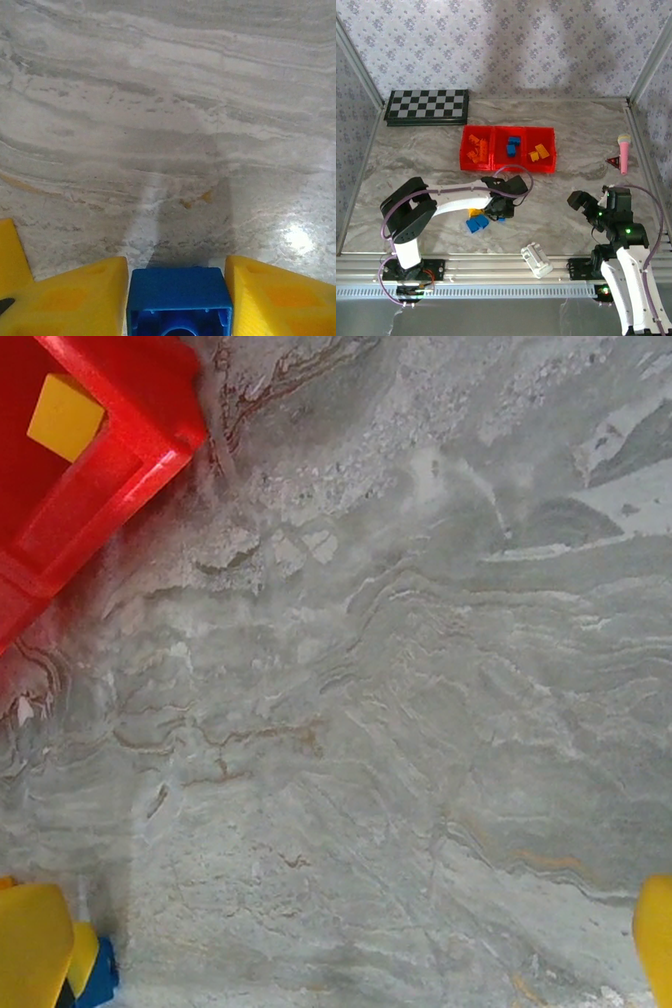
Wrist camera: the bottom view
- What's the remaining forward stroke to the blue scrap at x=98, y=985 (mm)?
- approximately 133 mm
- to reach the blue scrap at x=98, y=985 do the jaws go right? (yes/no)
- no
